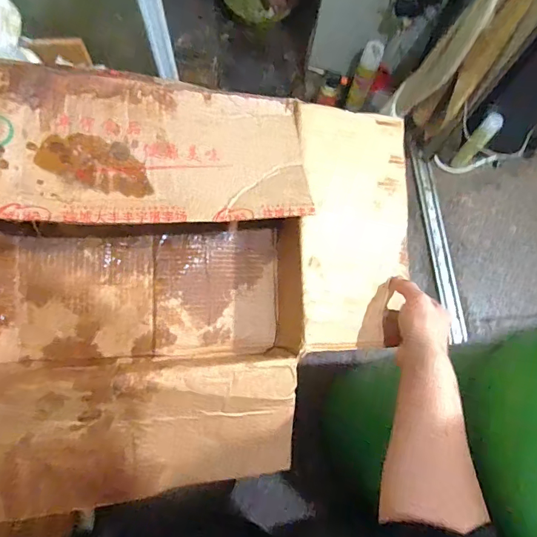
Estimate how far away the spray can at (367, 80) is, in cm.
145.8
